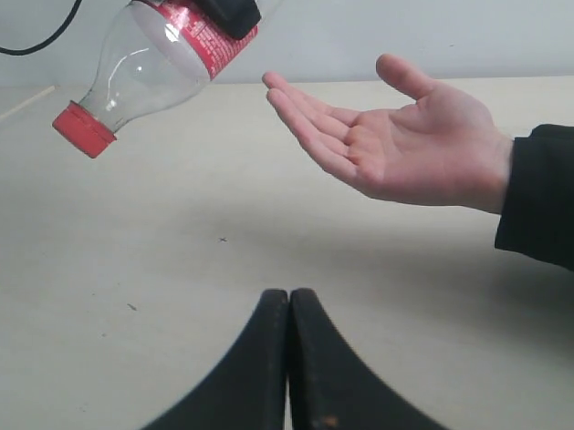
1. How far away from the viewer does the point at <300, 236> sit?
roughly 17.6in
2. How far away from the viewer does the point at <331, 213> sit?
roughly 18.3in
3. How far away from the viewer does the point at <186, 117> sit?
roughly 28.8in
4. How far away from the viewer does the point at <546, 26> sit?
roughly 22.3in
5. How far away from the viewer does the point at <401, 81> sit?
roughly 12.7in
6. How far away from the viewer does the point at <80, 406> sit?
roughly 13.8in
